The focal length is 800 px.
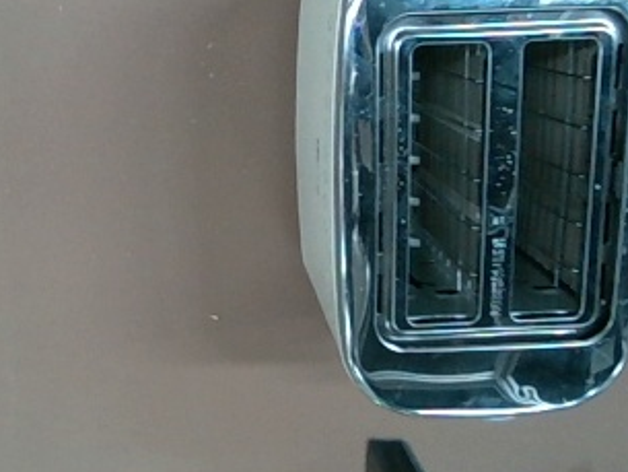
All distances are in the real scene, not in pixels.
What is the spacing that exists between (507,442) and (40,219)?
15.50 inches

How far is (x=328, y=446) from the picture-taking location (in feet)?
2.078

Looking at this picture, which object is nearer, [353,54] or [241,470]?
[353,54]

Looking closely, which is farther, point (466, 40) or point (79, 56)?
point (79, 56)

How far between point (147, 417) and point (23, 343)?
109 mm

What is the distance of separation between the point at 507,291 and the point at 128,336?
289 mm

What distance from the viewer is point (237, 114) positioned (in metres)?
0.554

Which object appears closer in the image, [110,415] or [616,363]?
[616,363]

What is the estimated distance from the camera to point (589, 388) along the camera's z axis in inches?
17.42

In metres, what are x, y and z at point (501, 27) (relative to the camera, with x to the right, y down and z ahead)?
(0.086, -0.097, 0.379)

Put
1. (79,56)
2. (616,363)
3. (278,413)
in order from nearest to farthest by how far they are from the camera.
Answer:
(616,363) < (79,56) < (278,413)

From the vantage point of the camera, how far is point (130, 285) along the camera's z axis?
1.889 feet

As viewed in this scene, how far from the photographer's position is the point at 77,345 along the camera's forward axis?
1.911 feet

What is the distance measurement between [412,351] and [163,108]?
0.245 metres

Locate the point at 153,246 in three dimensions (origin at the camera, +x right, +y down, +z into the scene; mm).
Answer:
(-117, 8, 570)

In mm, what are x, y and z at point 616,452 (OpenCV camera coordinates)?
(229, 165, 670)

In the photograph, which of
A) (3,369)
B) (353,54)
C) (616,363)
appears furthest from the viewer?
(3,369)

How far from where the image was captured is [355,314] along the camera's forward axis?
0.413m

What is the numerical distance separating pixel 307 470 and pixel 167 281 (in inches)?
7.35

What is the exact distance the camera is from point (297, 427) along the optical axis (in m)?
0.626

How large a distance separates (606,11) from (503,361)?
0.584 ft

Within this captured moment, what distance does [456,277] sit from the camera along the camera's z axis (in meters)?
0.439

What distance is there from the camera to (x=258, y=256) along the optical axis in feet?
1.916
